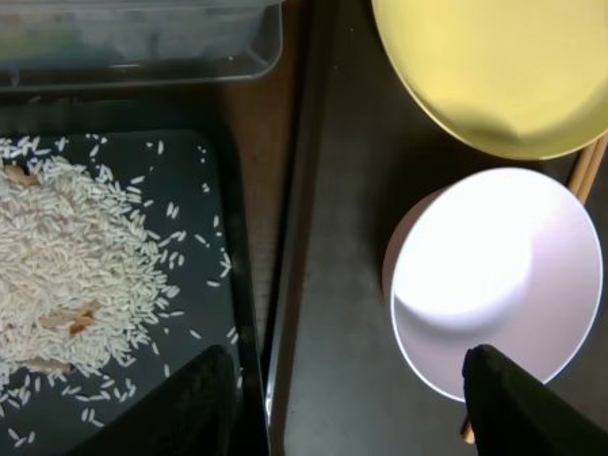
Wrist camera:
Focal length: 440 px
Q: The white bowl near (493, 261) — depth?
Options: 27.0 centimetres | 15.4 centimetres
A: 27.0 centimetres
Q: From the hand camera, give the round yellow plate near (523, 45)'s vertical offset from the gripper centerline.
Options: 4.8 centimetres down | 4.8 centimetres up
A: 4.8 centimetres up
Q: Looking at the image, does the round yellow plate near (523, 45) sit to the right of the end effector?
Options: No | Yes
A: Yes
Q: In which lateral direction, left or right, does the white bowl near (493, 261) sit relative to the gripper?
Options: right | left
A: right
